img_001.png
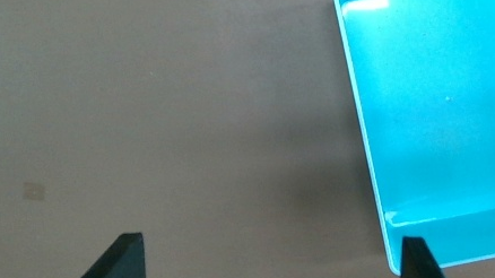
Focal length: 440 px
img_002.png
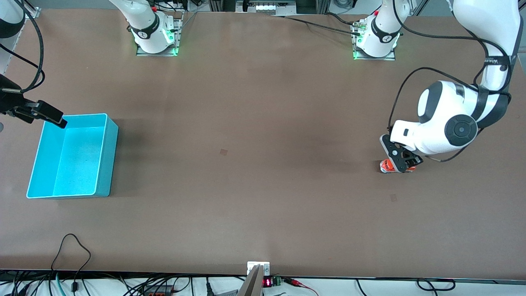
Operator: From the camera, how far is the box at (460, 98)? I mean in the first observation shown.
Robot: 54.3 centimetres
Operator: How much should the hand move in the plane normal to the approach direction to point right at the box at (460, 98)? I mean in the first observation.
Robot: Right: 20.7 centimetres, then up: 0.3 centimetres
